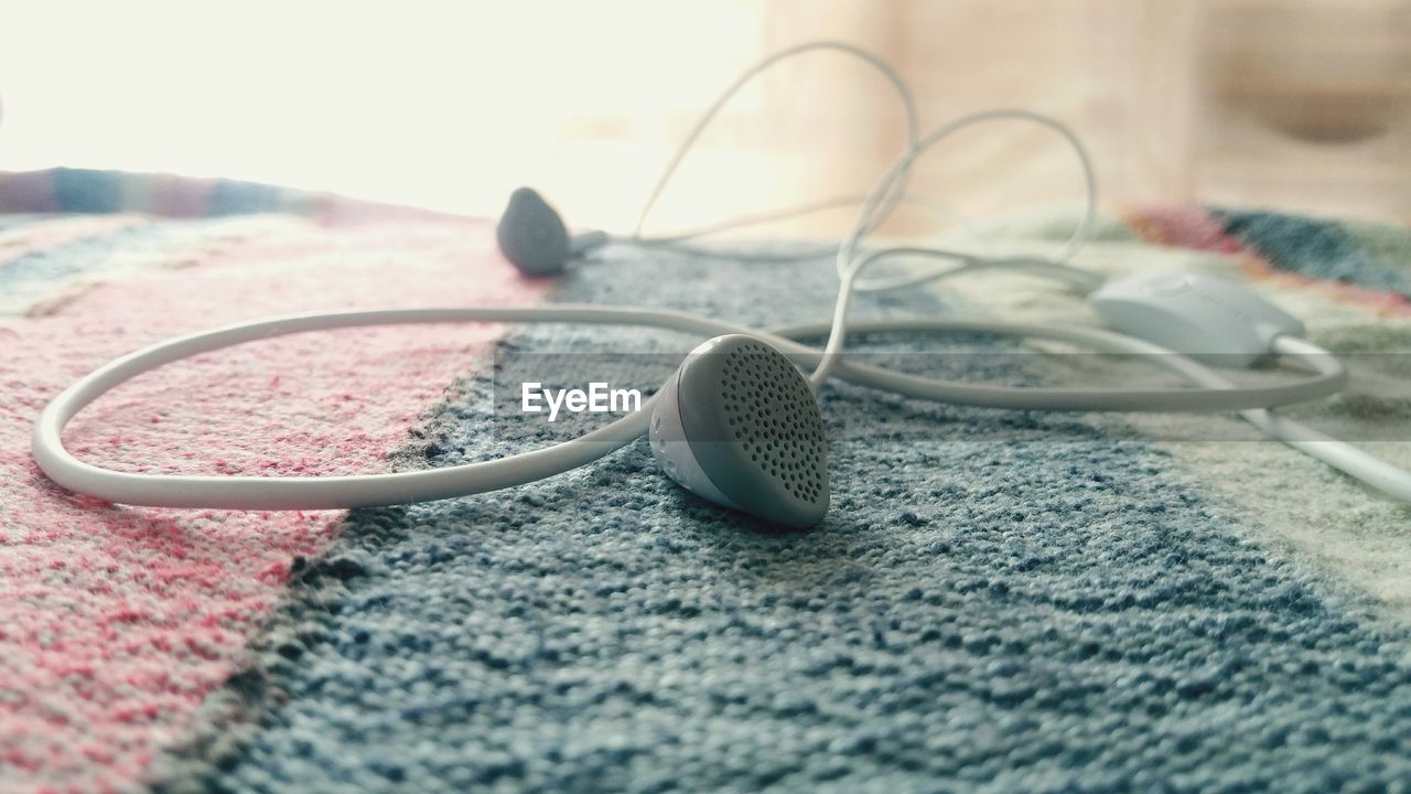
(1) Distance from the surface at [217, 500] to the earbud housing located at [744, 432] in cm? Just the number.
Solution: 4.1
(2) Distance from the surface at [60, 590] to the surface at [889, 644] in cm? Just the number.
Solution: 5.8
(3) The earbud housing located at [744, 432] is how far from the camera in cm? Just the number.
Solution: 10.1
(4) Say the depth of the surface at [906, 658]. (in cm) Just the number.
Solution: 8.6
